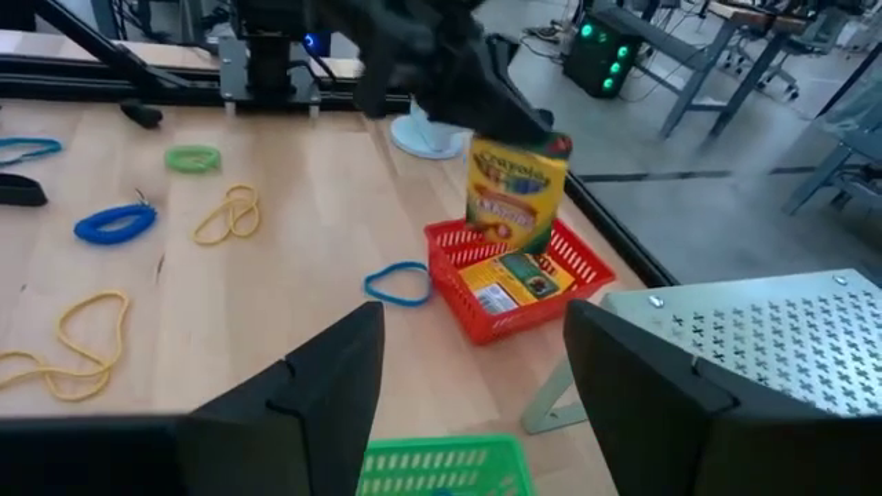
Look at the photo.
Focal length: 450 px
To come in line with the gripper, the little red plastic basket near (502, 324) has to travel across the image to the left.
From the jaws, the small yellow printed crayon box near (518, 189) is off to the right as seen in the photo.
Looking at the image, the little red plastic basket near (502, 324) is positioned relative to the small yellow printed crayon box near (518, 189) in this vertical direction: down.
